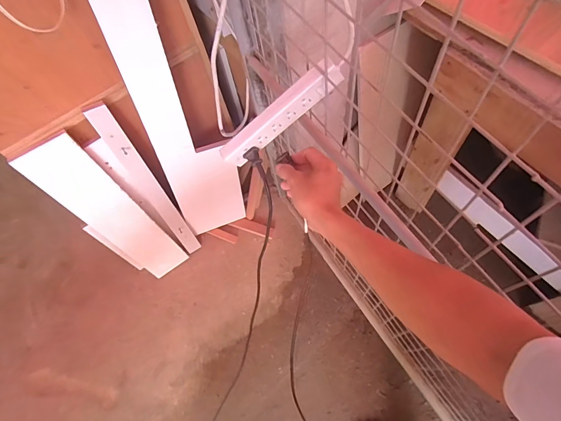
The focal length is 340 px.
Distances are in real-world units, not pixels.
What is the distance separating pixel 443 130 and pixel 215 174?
75.9cm

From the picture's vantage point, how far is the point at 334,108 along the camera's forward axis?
111.1 cm

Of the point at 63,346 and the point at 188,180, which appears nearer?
the point at 188,180

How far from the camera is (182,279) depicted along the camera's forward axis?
134.4cm

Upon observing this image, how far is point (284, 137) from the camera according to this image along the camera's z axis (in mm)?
932

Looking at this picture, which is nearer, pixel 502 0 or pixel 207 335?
pixel 502 0

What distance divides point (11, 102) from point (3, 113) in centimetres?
2.7

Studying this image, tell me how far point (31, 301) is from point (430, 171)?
154.7 cm

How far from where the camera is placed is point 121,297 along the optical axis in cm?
133.9

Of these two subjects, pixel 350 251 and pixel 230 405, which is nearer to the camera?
pixel 350 251

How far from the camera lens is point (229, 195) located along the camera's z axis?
1270 mm

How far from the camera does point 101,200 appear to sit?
100.9 cm

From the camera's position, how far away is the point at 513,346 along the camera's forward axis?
0.294m

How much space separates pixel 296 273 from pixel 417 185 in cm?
58.0

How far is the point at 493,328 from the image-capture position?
307 mm

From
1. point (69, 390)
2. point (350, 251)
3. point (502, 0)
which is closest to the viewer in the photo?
point (350, 251)

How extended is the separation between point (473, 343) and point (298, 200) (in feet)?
0.895

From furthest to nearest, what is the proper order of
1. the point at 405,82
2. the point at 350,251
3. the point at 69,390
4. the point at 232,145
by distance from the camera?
1. the point at 69,390
2. the point at 405,82
3. the point at 232,145
4. the point at 350,251

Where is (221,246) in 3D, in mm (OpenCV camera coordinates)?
(-233, 145, 1388)

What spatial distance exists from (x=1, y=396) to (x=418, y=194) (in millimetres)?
1624

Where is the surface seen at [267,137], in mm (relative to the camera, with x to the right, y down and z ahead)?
(-20, -123, 583)

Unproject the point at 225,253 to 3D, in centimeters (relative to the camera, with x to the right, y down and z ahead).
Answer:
(-21.6, 17.3, 138.2)

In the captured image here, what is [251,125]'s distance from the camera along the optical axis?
1.848 ft
